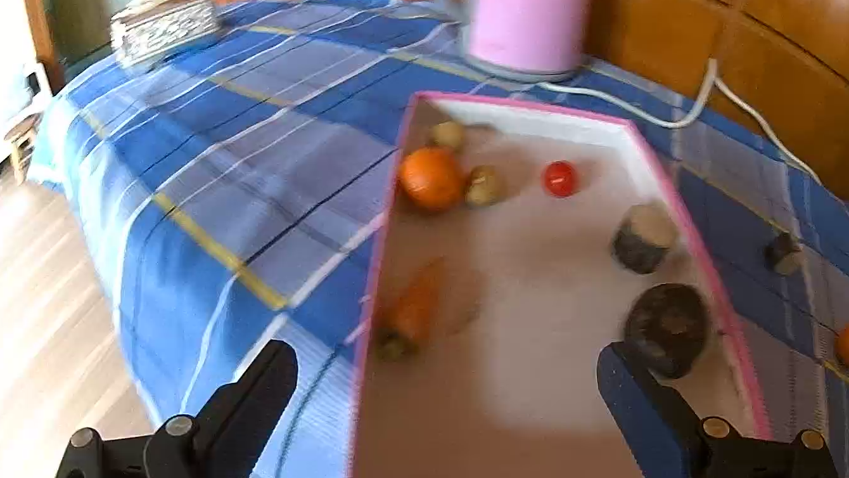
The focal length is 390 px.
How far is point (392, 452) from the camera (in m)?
0.140
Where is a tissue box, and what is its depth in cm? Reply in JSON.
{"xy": [158, 26], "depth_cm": 39.3}
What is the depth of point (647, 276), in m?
0.220
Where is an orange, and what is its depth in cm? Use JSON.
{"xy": [433, 180], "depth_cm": 21.8}
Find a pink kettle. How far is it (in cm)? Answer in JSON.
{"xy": [521, 17], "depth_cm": 35.4}
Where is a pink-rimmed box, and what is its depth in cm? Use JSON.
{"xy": [486, 444], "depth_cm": 14.6}
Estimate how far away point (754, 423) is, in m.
0.126
